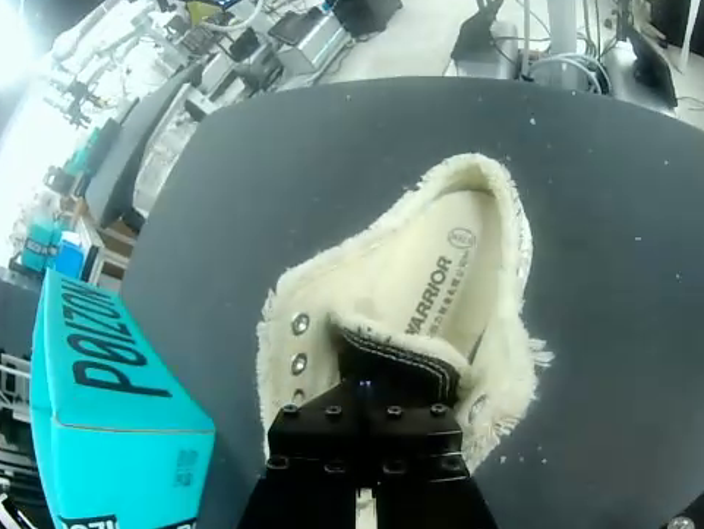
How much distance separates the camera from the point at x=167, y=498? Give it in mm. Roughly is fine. around 184 mm
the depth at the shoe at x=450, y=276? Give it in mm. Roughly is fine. around 155 mm
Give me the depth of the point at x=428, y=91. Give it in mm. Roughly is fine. around 254 mm
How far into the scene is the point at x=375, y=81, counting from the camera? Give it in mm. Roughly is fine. around 294 mm
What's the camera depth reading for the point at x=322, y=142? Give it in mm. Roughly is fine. around 294 mm
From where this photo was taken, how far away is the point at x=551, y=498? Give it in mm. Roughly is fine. around 111 mm
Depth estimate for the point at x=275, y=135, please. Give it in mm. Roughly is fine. around 342 mm
